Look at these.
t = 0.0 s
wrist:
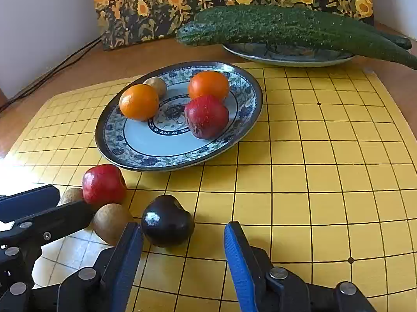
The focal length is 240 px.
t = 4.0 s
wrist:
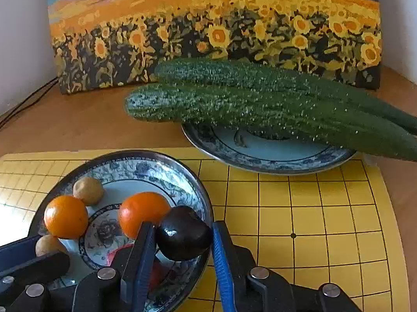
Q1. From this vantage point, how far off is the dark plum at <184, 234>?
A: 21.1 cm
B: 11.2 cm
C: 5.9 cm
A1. B: 11.2 cm

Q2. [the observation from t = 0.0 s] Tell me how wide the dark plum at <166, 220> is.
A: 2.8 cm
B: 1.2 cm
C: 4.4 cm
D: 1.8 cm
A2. A: 2.8 cm

